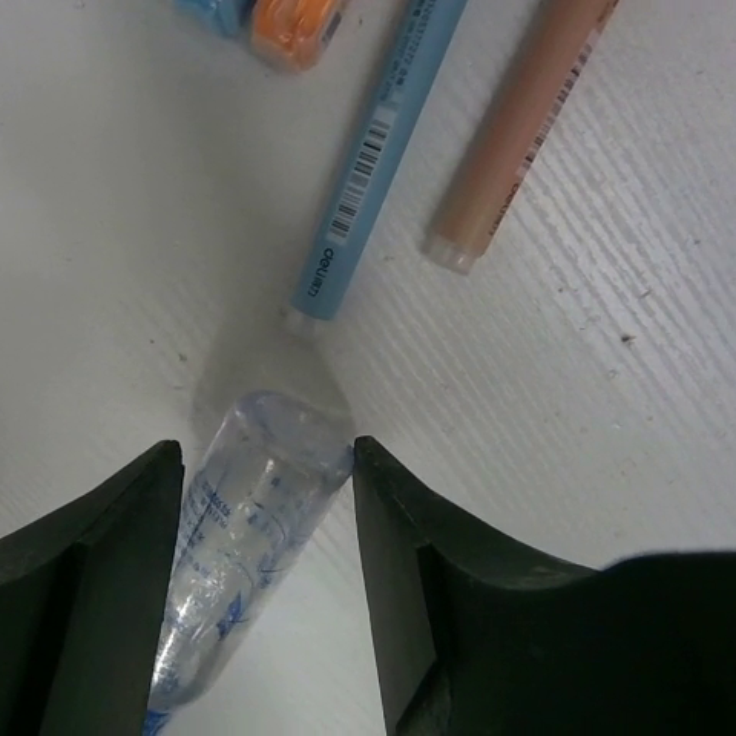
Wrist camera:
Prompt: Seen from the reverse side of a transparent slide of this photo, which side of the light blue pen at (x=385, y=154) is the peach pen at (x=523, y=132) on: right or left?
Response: left

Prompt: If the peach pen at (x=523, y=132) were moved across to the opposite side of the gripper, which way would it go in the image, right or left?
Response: left

